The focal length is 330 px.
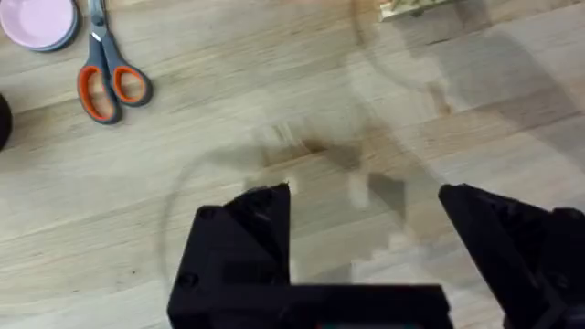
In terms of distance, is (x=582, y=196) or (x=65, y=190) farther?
(x=582, y=196)

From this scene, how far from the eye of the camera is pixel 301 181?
39.5 cm

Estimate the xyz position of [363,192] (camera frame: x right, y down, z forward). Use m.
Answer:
(0.088, 0.029, 0.397)

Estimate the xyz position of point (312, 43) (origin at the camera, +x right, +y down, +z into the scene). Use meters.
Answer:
(0.027, -0.150, 0.402)

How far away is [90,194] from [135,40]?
0.615 ft

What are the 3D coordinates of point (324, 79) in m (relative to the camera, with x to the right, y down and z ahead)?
(0.042, -0.107, 0.401)

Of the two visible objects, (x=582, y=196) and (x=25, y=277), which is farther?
(x=582, y=196)

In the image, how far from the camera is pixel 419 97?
40.5 cm

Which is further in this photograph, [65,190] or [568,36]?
[568,36]

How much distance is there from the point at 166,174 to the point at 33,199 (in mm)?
153

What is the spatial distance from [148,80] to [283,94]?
0.516ft

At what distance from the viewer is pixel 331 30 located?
15.89 inches

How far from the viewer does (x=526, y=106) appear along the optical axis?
0.410m

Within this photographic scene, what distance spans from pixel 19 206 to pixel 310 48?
1.257 feet

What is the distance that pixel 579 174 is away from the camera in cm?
41.0

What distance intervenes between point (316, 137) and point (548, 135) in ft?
0.944

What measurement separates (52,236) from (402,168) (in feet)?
1.361

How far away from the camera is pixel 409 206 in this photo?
1.309ft

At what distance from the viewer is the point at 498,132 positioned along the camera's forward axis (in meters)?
0.408

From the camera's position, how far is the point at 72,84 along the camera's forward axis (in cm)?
38.8

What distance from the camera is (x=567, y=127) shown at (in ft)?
1.350
